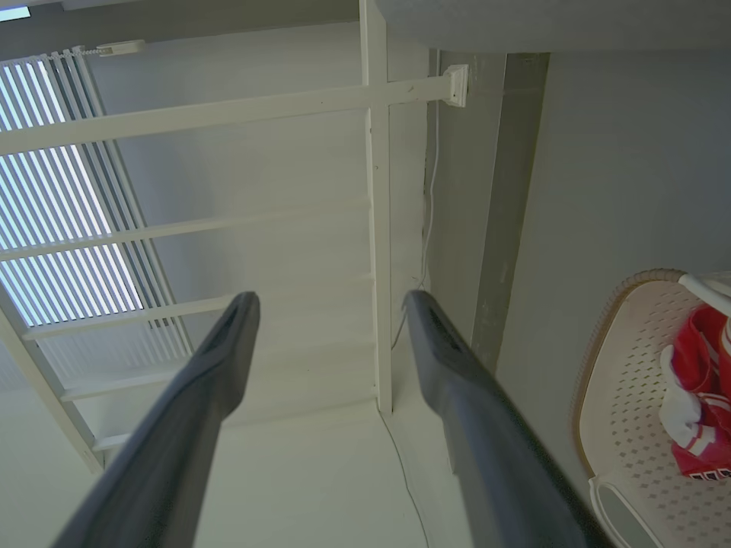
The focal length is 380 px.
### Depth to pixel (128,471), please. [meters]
0.056 meters.

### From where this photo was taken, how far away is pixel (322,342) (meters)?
1.205 meters.

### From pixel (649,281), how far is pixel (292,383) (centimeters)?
92.7 centimeters.

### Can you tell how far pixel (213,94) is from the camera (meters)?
0.833 meters.

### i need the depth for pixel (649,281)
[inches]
14.0 inches.

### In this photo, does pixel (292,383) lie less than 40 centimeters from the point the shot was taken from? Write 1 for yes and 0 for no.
0

